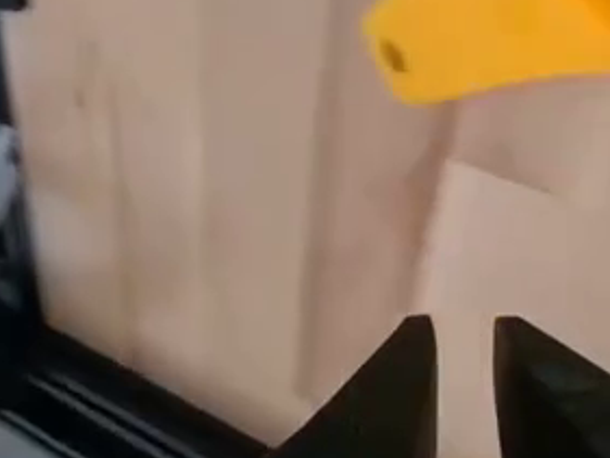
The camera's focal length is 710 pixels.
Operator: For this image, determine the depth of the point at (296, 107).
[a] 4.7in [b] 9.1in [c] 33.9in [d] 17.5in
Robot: [b]
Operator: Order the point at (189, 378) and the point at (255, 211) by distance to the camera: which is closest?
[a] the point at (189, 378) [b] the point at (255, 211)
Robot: [b]
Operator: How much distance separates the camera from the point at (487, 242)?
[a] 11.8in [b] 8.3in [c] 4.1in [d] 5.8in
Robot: [b]
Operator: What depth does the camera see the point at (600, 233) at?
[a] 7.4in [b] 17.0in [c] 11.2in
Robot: [a]
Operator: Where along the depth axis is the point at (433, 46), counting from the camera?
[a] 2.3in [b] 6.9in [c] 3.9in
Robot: [b]
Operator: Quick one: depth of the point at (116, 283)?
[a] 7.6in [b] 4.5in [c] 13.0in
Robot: [c]
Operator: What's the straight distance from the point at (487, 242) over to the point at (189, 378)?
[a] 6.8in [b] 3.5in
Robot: [a]
